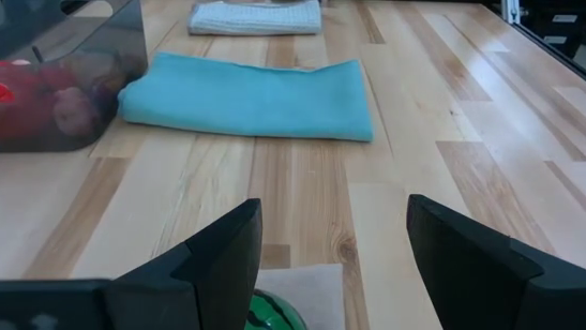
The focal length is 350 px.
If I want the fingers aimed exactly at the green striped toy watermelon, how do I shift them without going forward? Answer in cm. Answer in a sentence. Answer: In the wrist camera view, aligning the jaws with the green striped toy watermelon takes a move of 1.9 cm left and 4.4 cm down.
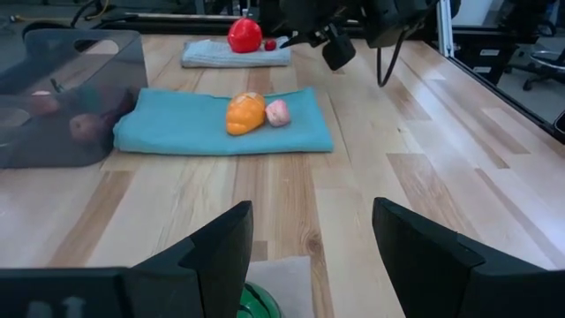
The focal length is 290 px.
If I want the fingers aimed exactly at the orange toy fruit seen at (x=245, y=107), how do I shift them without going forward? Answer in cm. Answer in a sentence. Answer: In the wrist camera view, aligning the jaws with the orange toy fruit seen at (x=245, y=107) takes a move of 5.6 cm left and 0.3 cm up.
